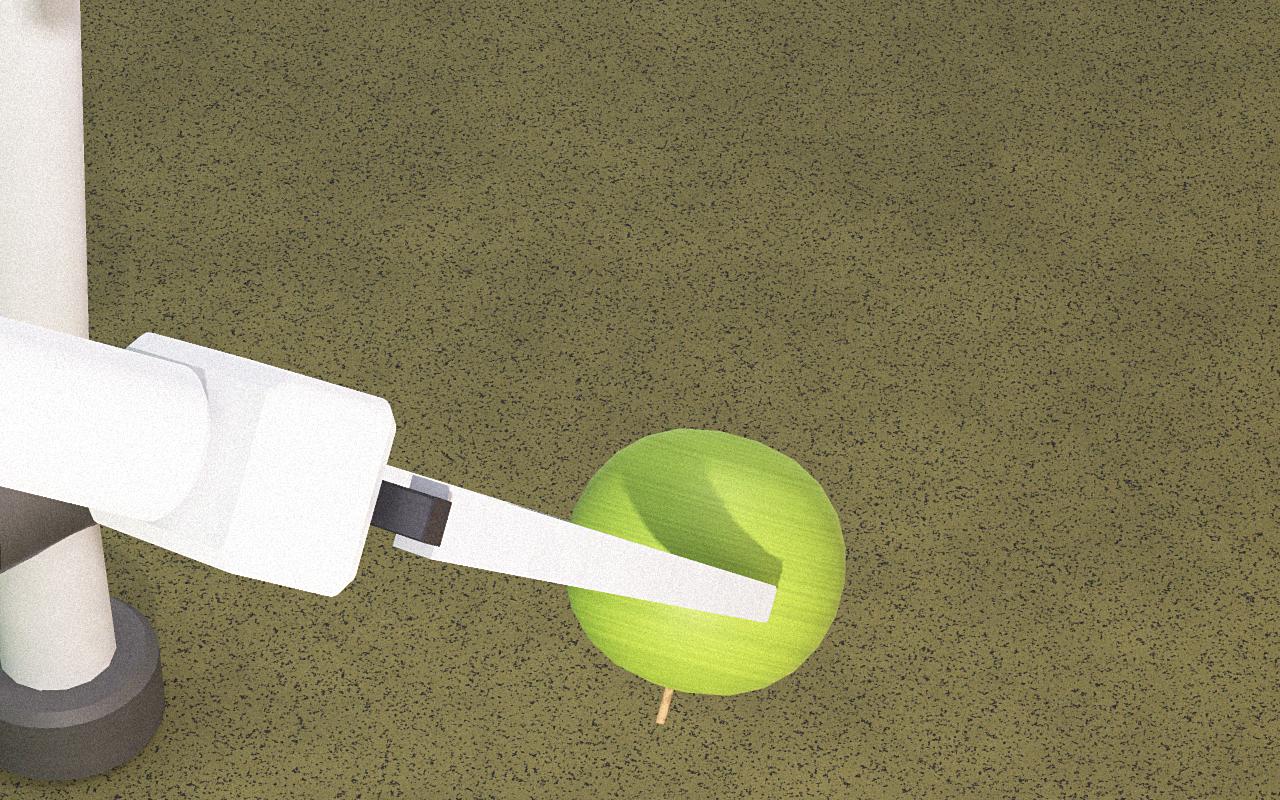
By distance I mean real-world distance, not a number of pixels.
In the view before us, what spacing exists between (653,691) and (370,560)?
132 millimetres

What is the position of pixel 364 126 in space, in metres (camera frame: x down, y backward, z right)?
(-0.119, -1.903, -0.120)

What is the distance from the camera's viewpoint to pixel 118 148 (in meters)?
1.895

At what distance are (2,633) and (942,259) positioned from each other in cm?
45.4

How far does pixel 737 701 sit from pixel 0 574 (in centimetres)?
27.8

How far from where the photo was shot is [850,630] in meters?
1.657

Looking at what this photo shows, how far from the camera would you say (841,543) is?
3.902 ft

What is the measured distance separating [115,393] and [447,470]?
667mm

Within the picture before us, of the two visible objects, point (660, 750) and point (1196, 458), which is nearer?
point (660, 750)

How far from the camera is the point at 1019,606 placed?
1.665 m

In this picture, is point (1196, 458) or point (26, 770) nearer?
point (26, 770)

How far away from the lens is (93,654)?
1.589 meters

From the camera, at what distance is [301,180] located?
1.875m

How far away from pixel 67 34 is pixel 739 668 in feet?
1.145

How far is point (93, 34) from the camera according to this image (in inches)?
77.14

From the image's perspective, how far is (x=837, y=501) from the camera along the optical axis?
171.2cm

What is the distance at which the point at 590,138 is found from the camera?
6.212 feet

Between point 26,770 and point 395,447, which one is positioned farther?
point 395,447

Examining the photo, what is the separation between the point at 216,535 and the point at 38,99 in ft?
1.164

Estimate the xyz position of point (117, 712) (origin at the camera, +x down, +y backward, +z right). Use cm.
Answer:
(11.3, -158.9, -19.0)

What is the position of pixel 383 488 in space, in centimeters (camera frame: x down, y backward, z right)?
(2.2, -109.0, -6.4)
